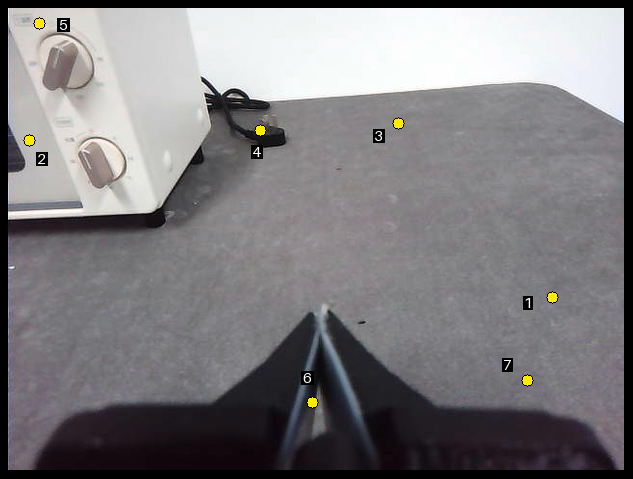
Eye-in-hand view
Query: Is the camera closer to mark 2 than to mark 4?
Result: Yes.
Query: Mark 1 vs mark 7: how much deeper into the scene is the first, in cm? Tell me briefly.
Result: Approximately 5.6 cm.
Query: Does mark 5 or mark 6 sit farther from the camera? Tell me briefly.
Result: mark 5
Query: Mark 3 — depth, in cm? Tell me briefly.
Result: 61.5 cm.
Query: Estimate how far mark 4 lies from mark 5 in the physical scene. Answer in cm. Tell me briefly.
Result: roughly 30.6 cm
